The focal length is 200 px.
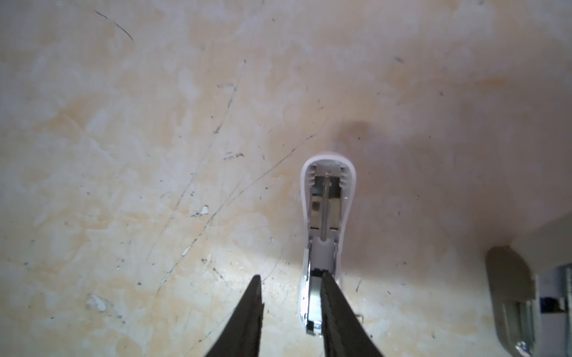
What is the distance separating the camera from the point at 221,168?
0.497 feet

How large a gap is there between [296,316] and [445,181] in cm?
13.0

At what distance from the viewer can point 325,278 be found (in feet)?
0.292

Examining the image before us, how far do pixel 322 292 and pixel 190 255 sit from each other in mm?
112

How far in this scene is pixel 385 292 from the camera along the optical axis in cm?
13.2

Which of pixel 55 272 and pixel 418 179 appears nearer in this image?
pixel 418 179

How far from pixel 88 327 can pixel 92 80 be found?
0.641ft

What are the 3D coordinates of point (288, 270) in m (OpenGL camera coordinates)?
(-0.001, -0.064, -0.142)

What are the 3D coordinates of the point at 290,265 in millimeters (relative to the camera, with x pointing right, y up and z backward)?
(0, -60, -142)

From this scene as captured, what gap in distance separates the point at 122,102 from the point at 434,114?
238 millimetres

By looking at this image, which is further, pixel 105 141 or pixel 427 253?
pixel 105 141

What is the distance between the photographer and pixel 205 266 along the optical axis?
0.151m

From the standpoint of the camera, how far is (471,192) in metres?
0.125

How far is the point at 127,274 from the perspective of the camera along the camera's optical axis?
16.2 centimetres

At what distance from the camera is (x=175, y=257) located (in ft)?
0.510

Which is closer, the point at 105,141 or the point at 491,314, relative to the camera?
the point at 491,314

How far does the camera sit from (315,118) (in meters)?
0.142
